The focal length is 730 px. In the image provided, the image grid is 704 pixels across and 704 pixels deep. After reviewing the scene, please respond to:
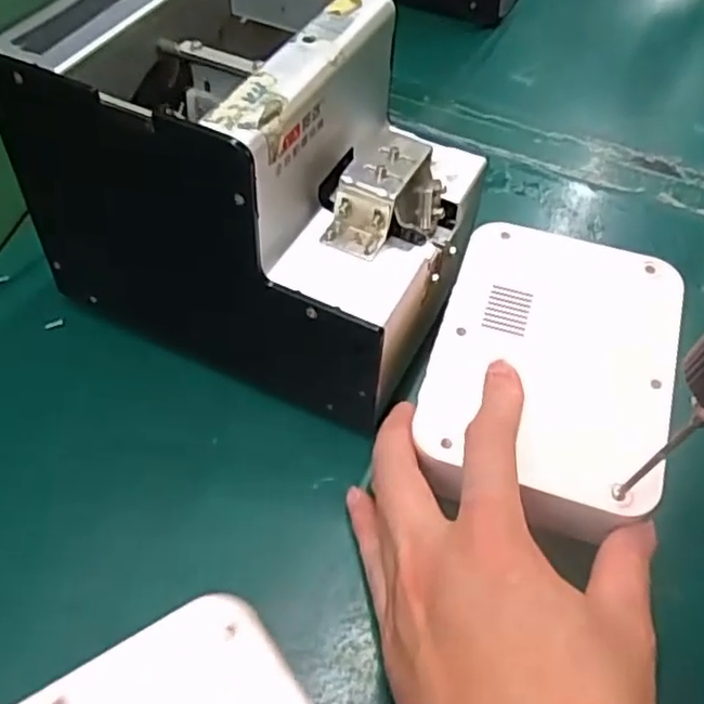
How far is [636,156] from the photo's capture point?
0.48 m

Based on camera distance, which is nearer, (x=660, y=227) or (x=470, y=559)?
(x=470, y=559)

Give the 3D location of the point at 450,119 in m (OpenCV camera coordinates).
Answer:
(0.069, -0.164, 0.503)

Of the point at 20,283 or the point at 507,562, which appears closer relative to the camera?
the point at 507,562

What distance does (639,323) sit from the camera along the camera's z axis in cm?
31.9

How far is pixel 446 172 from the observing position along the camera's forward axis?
340 millimetres

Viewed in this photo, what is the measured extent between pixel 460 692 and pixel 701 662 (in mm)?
139

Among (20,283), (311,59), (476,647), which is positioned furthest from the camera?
(20,283)

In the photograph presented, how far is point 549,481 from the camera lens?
28.2 centimetres

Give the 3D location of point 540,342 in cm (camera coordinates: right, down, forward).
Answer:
(8.2, -0.5, 31.5)

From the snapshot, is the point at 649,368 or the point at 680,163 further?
the point at 680,163

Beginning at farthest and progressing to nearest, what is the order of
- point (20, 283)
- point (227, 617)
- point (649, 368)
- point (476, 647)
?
point (20, 283) > point (649, 368) > point (227, 617) > point (476, 647)

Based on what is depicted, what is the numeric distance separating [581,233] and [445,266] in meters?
0.15

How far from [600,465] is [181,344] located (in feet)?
0.66

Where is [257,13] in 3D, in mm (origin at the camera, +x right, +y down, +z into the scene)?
(-46, -163, 341)

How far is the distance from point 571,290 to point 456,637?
0.17 metres

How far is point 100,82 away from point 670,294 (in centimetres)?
27.3

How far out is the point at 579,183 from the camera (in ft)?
1.52

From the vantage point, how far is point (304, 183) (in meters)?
0.32

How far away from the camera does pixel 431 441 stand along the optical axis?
0.29 meters

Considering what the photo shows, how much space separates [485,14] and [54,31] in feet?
1.34

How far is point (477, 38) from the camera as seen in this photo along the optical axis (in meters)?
0.57

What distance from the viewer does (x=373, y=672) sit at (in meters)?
0.28
